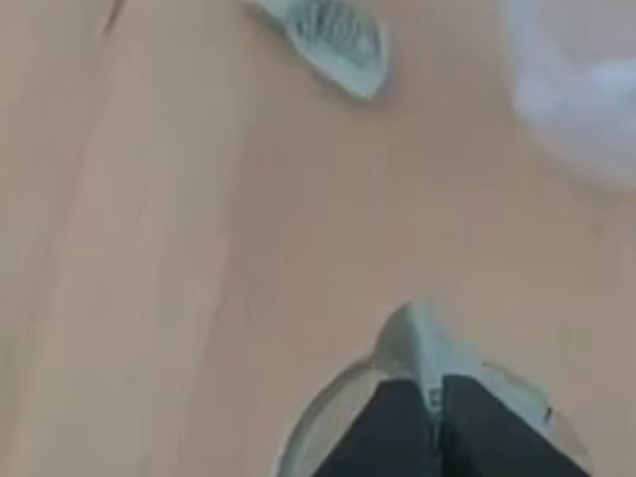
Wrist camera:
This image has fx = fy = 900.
The range from the camera to the surface at column 78, row 70 is 0.295 m.
In camera coordinates, the surface at column 86, row 147 has a depth of 0.281 m.
The distance from the camera to the surface at column 94, row 335 comes out to 0.252 m.
The range from the camera to the surface at column 598, row 271 is 0.273 m.
As the crow flies, the surface at column 86, row 147 to the surface at column 78, row 70 is 0.030 m.
The range from the camera to the surface at column 554, row 343 is 0.260 m.
The surface at column 125, row 20 appears at a camera distance of 0.305 m.
